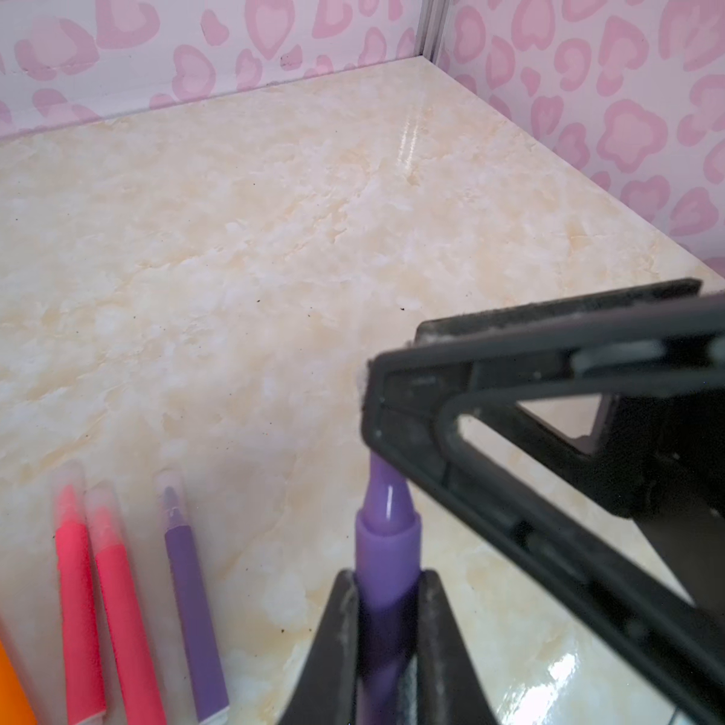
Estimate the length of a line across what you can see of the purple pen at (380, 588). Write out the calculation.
Actual size ≈ 1.1 cm
Opposite edges: (359, 588), (417, 588)
Size in pixels = 417 − 359 = 58 px
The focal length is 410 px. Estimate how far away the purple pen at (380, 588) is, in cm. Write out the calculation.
Distance = focal length × actual size ÷ size in pixels = 410 × 1.1 ÷ 58 = 7.8 cm
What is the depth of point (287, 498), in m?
0.278
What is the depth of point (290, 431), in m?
0.303
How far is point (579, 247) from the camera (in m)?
0.480
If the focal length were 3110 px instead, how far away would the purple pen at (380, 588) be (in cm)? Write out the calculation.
Distance = focal length × actual size ÷ size in pixels = 3110 × 1.1 ÷ 58 = 59.0 cm
